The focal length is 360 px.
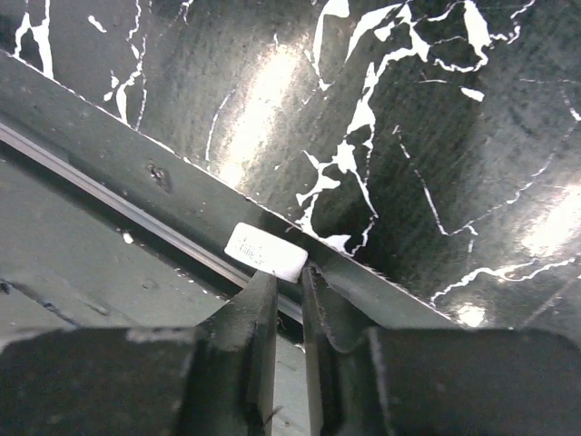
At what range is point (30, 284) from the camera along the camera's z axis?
17.0 centimetres

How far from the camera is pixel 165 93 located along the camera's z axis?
0.404 feet

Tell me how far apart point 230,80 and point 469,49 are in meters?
0.072

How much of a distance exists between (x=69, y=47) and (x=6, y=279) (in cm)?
11.8

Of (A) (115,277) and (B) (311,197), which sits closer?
(B) (311,197)

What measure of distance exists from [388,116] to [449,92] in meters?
0.018

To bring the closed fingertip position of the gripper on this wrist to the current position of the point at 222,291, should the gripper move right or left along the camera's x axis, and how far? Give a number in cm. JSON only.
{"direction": "left", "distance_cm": 2.8}

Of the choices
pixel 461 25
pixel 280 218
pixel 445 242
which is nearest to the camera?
pixel 461 25

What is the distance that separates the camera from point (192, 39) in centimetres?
11.4

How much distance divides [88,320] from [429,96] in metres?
0.174

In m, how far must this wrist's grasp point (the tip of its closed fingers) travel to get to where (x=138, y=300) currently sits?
0.070

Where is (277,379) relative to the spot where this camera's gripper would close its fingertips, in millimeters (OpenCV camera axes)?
(-5, 48, 3)

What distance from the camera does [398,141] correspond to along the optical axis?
0.109 meters

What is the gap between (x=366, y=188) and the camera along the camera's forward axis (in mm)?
116

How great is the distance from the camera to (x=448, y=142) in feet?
0.345

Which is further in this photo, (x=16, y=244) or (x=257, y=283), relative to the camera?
(x=16, y=244)

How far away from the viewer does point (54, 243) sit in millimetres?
159

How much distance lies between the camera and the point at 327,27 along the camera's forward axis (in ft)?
0.338

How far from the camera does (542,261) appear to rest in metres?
0.110

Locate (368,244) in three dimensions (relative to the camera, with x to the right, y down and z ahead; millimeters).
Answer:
(25, 8, 123)

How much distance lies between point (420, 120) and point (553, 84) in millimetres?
34

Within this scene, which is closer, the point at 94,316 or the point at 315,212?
the point at 315,212

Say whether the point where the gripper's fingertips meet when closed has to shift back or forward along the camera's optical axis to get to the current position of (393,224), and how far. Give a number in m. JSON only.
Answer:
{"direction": "back", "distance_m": 0.031}

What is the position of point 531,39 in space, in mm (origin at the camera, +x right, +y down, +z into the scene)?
(62, -48, 92)

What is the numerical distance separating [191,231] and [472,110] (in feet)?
0.376

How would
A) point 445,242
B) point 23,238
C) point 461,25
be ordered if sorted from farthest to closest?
point 23,238, point 445,242, point 461,25

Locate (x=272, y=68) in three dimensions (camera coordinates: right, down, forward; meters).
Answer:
(-0.007, -0.048, 0.111)
